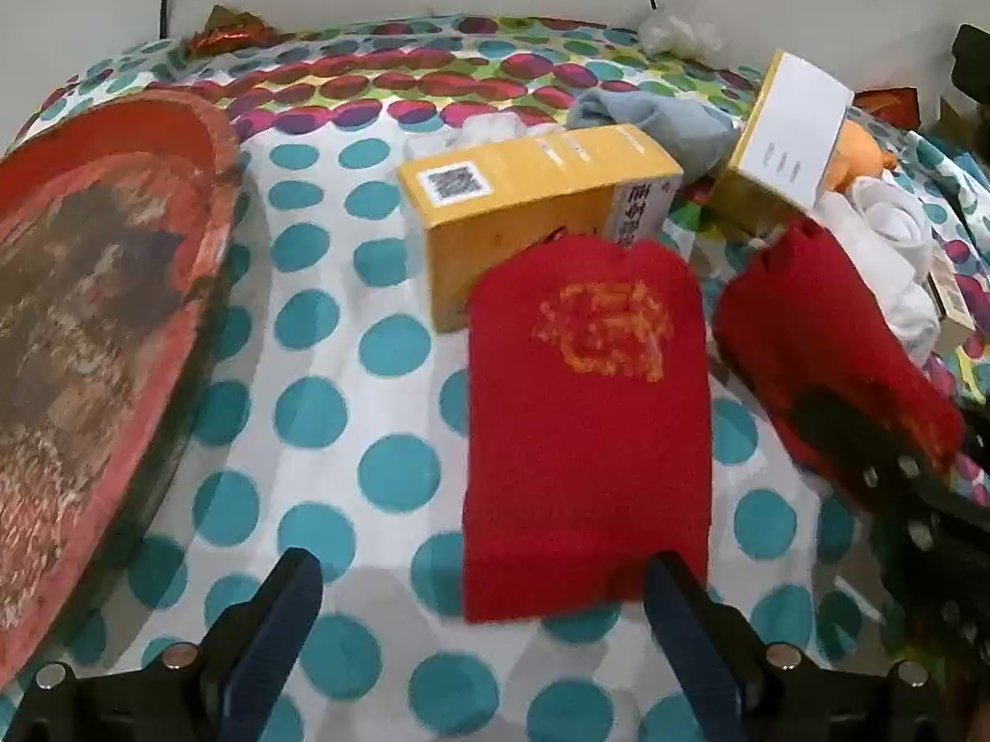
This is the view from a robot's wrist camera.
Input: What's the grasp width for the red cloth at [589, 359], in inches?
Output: About 2.4 in
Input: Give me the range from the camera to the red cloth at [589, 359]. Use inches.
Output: About 4.6 in
